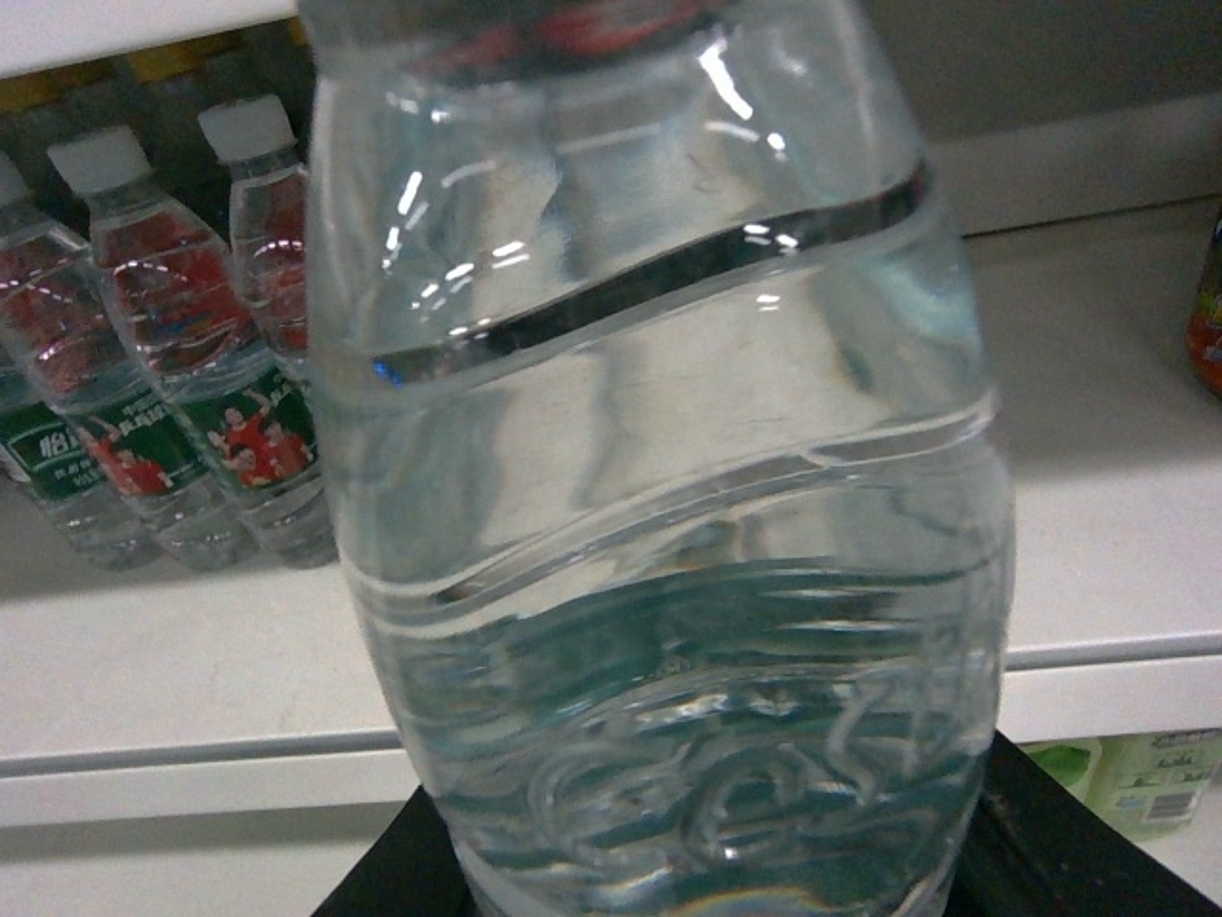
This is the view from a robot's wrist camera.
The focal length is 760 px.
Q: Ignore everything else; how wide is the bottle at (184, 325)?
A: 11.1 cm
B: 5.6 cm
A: B
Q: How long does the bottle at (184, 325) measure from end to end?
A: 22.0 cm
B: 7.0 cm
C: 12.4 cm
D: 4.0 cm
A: A
